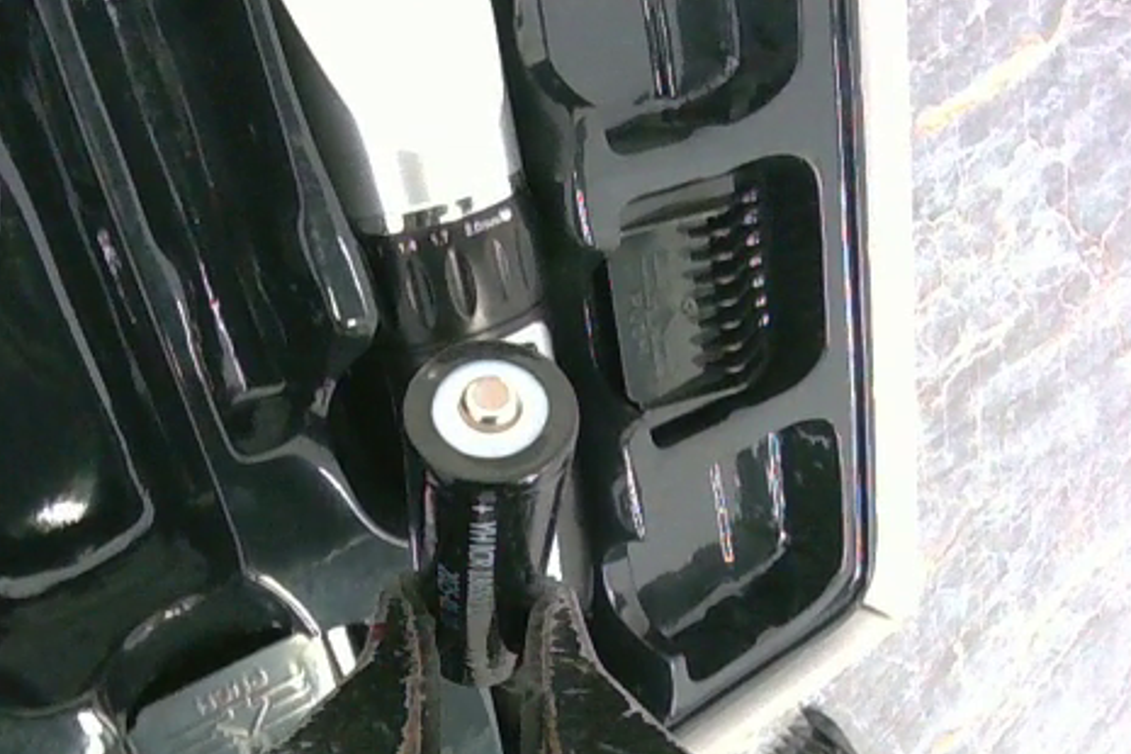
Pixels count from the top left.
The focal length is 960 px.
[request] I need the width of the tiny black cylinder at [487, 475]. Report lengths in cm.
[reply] 1.7 cm
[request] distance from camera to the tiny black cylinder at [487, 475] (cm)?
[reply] 10.4 cm
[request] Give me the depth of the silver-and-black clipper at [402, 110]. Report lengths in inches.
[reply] 6.0 in
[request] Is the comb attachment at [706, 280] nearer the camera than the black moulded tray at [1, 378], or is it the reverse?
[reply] the black moulded tray
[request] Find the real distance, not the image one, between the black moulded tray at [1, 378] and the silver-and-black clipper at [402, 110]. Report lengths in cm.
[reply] 7.9 cm
